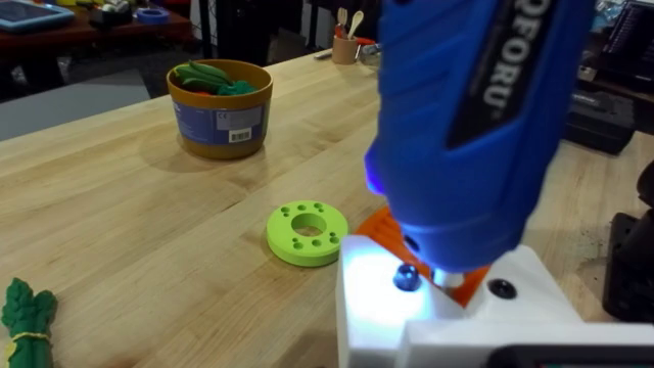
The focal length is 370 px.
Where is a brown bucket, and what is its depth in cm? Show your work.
Location: (221, 107)
Edges: (174, 109), (269, 109)
Span in pixels = 269 - 174 = 95 px
Actual span: about 11.5 cm
Distance = focal length * actual span / span in pixels = 370 * 11.5 / 95 = 44.8 cm
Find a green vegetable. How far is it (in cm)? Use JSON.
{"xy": [21, 319], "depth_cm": 27.4}
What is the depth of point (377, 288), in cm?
10.0
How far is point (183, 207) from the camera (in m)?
0.41
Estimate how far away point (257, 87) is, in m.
0.51
